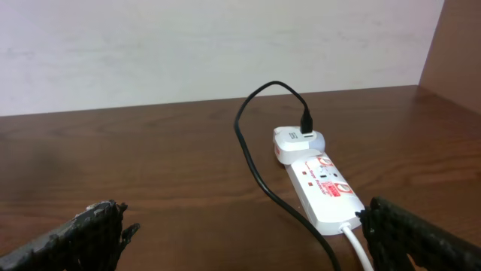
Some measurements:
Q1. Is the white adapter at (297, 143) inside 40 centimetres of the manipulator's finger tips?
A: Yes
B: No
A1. A

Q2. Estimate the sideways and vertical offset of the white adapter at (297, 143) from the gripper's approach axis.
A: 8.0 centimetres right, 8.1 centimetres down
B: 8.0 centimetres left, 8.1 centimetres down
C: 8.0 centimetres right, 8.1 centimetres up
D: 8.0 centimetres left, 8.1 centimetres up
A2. A

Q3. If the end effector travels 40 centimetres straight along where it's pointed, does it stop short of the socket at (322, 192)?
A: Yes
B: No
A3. B

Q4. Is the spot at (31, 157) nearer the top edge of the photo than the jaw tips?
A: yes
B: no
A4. A

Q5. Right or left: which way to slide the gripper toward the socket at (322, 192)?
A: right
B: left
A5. A

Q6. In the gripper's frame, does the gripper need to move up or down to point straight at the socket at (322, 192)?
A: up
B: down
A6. B

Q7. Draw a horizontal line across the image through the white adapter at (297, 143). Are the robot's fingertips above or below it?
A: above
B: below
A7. B

